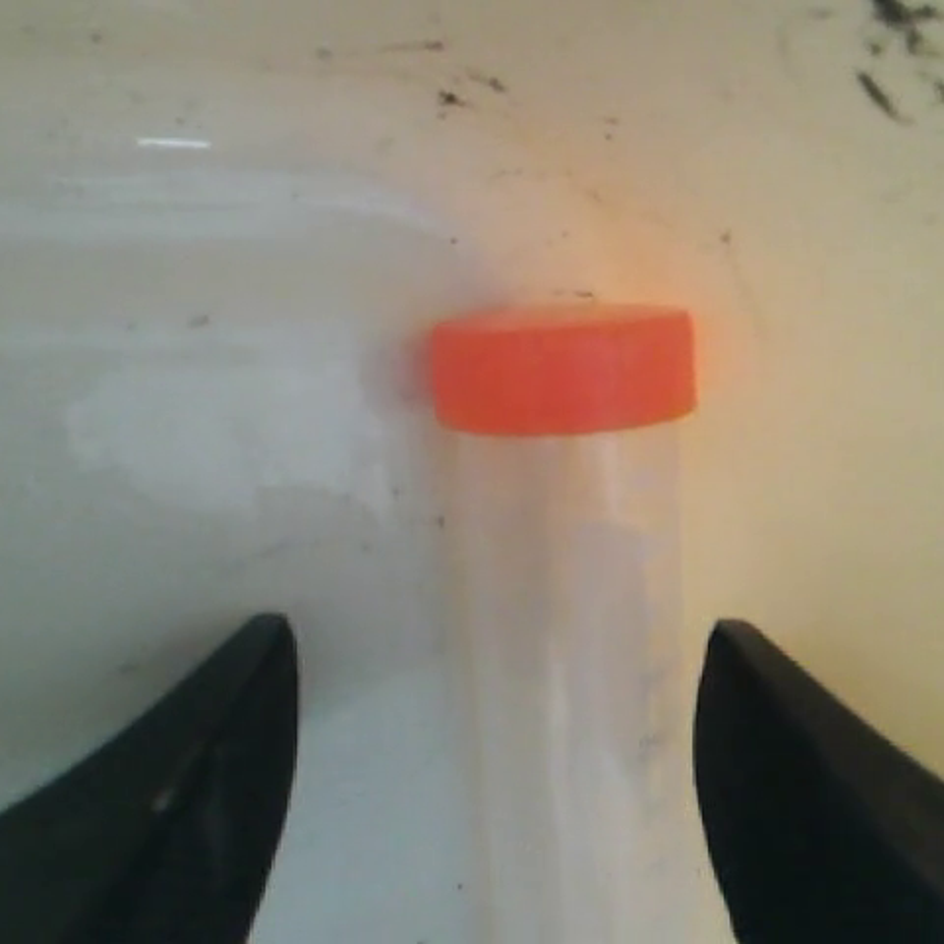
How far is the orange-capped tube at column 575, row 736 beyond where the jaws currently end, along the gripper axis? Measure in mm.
14
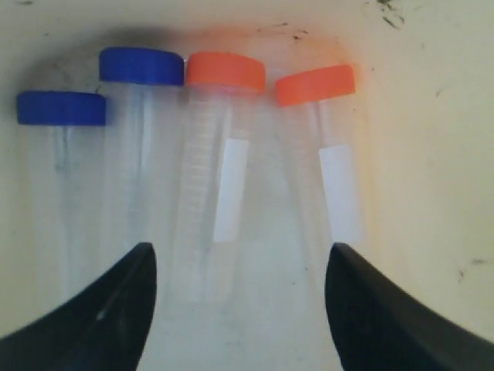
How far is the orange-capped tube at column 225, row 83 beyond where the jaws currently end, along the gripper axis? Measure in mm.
60
